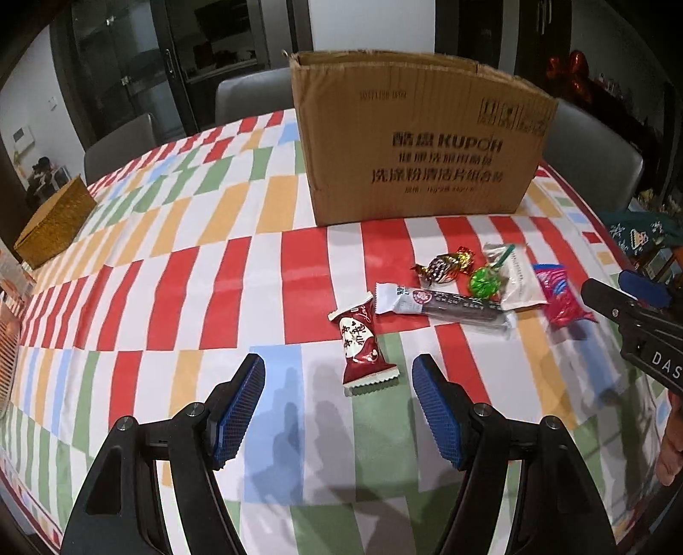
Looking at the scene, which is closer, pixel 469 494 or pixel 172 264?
pixel 469 494

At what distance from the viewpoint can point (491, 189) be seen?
0.708 ft

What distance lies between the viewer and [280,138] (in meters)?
0.387

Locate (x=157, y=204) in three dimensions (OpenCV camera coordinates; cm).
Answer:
(-27.7, -13.2, 31.5)

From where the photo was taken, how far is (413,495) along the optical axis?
116 mm

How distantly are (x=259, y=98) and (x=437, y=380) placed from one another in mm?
754

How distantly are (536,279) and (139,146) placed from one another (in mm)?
903

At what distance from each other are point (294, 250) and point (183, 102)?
1.516m

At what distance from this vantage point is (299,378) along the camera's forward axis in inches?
6.50

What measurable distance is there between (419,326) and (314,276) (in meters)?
0.092

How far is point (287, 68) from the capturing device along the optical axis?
51.6 centimetres

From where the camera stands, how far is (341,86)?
0.133m

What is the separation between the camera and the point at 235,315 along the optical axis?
7.71 inches

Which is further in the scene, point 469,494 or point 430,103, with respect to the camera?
point 430,103

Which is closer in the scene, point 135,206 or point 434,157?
point 434,157

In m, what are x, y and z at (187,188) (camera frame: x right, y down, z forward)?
(-0.227, -0.154, 0.326)

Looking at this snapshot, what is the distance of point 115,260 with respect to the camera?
0.253 m
